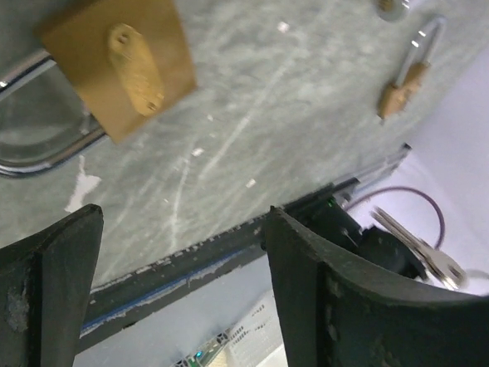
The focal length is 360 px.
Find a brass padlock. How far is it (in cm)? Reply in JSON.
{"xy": [399, 90], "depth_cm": 37.2}
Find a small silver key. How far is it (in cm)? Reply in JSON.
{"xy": [441, 265], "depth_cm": 44.7}
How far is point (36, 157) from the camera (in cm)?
16.9
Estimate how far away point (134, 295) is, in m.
0.355
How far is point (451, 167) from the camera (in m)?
0.632
